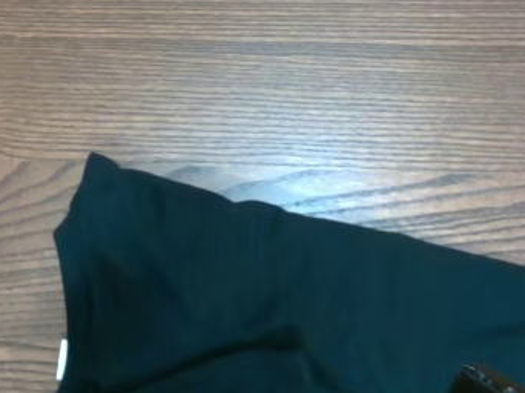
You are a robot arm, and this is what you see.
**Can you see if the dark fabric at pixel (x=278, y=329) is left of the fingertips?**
No

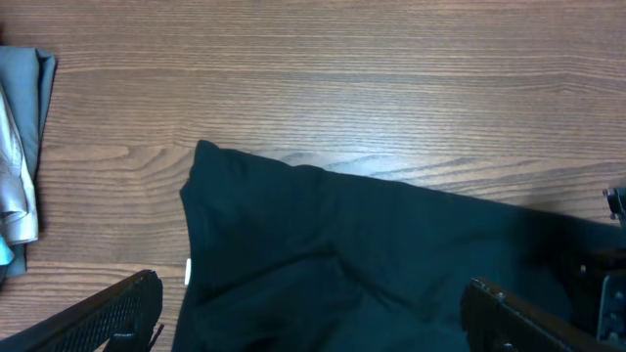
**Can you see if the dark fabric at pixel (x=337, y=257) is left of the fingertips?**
No

